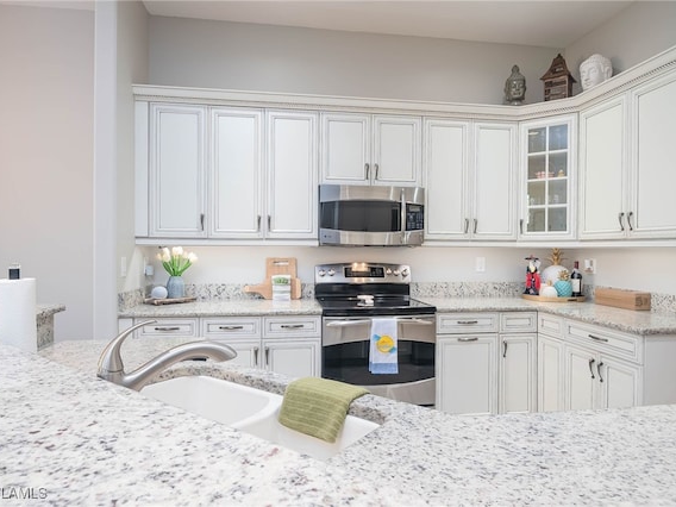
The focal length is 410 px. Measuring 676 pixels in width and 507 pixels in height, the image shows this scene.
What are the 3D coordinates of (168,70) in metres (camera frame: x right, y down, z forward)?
(-1.34, -1.45, 3.32)

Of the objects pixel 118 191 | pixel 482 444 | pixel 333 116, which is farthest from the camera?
pixel 333 116

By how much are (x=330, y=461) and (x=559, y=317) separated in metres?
2.59

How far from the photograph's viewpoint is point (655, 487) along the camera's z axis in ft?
1.95

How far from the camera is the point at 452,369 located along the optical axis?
9.66 feet

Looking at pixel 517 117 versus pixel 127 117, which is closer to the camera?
pixel 127 117

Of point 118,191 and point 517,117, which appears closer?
point 118,191

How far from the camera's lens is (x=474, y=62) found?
3.64 m

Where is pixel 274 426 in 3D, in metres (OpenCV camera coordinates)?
(-0.16, 0.44, 1.06)

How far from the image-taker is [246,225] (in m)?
3.08

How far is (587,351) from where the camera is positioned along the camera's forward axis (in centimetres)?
253

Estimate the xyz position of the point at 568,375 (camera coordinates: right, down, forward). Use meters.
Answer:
(1.52, 0.80, 2.70)

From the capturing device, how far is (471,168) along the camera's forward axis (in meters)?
3.32

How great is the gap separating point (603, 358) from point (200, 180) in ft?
9.44

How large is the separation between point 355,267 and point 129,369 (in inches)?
89.0

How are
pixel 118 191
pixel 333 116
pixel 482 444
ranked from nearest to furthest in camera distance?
pixel 482 444, pixel 118 191, pixel 333 116

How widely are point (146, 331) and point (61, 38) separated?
2.43 metres

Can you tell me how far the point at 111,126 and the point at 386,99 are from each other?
1950 mm

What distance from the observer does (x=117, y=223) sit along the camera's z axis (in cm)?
260

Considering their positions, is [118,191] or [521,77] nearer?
[118,191]

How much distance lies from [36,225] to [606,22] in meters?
4.71

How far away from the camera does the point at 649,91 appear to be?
2483mm

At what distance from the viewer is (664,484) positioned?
599 mm
